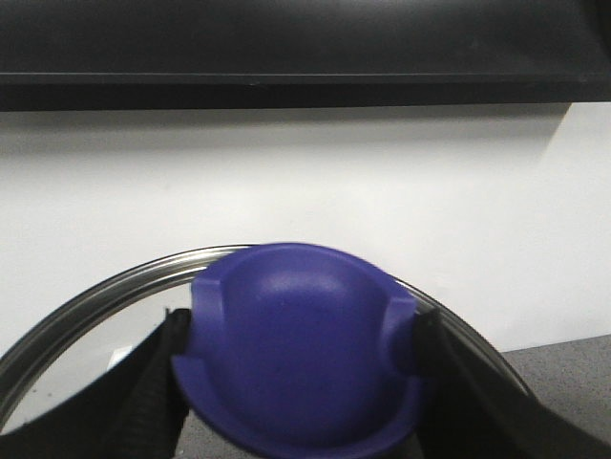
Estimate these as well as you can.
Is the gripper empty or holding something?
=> It is holding a blue knob between its fingers.
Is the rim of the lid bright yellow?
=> No, it's silver metal.
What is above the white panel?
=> A black, shelf-like panel is above the white one.
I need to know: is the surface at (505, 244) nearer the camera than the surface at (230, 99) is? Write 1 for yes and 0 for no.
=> 0
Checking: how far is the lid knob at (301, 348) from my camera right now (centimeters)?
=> 11.1 cm
